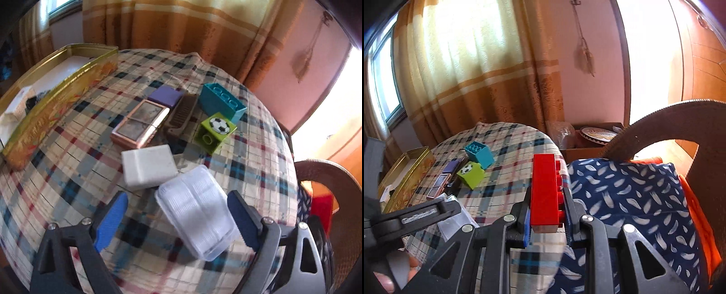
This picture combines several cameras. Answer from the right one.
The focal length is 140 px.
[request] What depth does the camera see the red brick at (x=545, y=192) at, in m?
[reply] About 0.099 m.
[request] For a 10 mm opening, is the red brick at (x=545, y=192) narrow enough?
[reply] Nope.
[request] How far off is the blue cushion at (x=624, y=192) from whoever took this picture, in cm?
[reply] I'd estimate 22.4 cm.
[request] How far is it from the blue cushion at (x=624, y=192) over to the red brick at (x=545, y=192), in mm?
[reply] Estimated: 197 mm.
